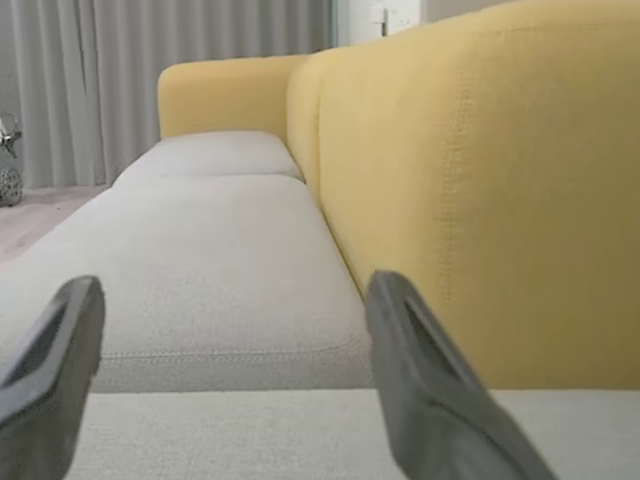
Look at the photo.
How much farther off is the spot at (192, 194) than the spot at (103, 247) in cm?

43.5

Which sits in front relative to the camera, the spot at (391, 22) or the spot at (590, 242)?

spot at (590, 242)

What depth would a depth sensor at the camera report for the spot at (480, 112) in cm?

61.7

